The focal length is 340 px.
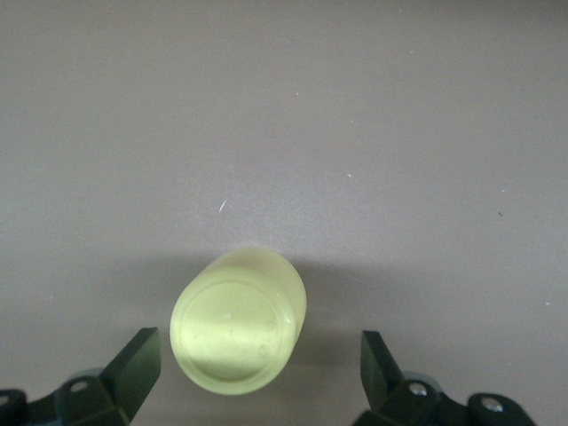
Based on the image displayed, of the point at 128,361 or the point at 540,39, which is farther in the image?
the point at 540,39

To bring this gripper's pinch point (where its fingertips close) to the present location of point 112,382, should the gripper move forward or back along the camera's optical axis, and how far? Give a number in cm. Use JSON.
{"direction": "back", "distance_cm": 5.1}

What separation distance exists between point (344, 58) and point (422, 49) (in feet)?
0.19

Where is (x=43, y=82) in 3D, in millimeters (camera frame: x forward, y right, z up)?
(249, -178, 97)

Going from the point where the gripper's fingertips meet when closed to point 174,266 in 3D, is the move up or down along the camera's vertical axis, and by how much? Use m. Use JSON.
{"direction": "up", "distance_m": 0.024}

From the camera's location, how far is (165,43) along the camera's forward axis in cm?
25.3

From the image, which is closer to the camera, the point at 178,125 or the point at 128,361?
the point at 128,361

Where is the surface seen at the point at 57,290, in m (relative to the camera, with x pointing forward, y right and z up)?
(0.234, -0.158, -0.053)

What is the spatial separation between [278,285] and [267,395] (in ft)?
0.37

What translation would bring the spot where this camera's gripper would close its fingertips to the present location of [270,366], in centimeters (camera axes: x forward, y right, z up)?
(-1.4, 0.4, -0.7)

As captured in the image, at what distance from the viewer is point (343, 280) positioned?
0.24 m

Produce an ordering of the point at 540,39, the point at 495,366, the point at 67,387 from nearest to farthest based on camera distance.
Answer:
the point at 67,387 → the point at 495,366 → the point at 540,39

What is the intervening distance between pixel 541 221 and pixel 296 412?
216 millimetres

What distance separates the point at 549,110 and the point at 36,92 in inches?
14.80

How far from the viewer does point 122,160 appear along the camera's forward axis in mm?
244

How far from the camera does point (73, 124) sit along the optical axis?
0.25 metres

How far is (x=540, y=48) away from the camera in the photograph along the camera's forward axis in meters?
0.25

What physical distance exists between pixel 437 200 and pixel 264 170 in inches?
4.87

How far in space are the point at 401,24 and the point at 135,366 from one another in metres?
0.28

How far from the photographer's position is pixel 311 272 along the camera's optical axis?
236 mm

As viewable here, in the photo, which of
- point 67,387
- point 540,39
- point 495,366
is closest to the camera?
point 67,387

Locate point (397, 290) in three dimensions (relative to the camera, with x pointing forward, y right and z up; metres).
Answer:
(0.236, 0.076, -0.052)

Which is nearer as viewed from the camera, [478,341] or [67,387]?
[67,387]

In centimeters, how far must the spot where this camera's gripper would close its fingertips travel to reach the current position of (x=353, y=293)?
9.2

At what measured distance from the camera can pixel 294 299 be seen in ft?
0.56

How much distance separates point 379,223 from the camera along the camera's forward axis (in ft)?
0.79

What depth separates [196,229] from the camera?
0.785ft
